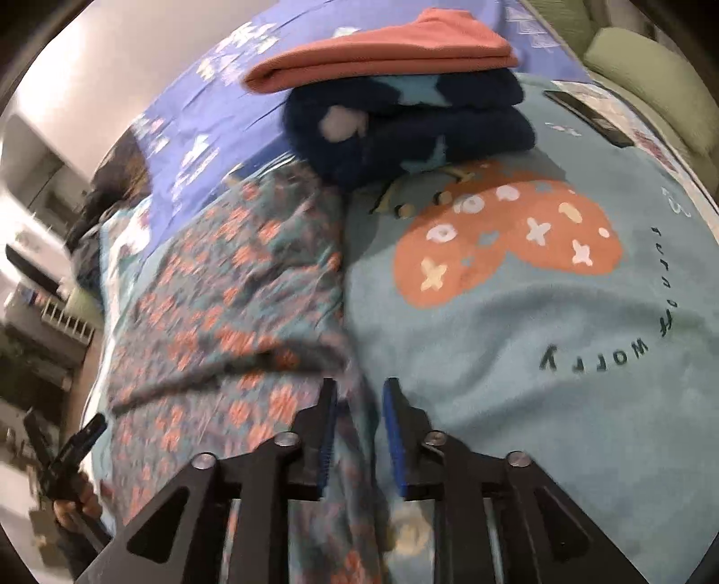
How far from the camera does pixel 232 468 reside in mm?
65

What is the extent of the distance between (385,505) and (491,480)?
0.065 m

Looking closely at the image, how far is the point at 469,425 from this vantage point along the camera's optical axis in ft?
0.361

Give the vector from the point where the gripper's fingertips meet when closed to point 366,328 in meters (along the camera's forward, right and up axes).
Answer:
(0.022, 0.001, 0.030)

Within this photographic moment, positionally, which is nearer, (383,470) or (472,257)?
(383,470)

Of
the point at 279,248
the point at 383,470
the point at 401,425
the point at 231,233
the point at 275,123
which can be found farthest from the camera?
the point at 275,123

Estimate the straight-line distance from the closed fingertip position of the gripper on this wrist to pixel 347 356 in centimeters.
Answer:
2.2

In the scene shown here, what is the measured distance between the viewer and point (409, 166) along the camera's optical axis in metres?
0.191

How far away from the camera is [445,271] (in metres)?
0.147

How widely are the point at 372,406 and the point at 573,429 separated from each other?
98 mm

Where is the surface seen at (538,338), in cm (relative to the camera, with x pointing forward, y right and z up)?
(11.3, 8.4, -1.1)

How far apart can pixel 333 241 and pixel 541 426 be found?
6.68 inches

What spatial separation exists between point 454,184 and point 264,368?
0.597ft

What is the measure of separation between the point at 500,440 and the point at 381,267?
0.117m

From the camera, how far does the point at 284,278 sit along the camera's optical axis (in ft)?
0.637

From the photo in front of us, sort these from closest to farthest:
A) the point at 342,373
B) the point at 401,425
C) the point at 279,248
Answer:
1. the point at 401,425
2. the point at 342,373
3. the point at 279,248

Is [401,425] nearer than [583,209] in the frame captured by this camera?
Yes

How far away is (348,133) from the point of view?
0.170 m

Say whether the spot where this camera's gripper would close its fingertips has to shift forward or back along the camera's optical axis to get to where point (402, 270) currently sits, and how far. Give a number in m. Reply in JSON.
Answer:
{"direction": "forward", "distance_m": 0.031}

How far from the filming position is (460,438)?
0.109 metres

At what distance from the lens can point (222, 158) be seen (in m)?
0.587

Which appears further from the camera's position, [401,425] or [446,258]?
[446,258]

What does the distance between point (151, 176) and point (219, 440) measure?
1.247 metres

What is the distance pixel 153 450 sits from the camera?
0.184m

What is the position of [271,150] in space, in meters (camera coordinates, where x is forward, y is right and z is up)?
(0.498, -0.199, 0.360)

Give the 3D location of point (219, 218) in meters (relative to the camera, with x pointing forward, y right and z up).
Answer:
(0.315, -0.191, 0.130)

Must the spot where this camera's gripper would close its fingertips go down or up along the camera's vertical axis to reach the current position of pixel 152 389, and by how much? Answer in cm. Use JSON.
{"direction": "down", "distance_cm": 4.0}
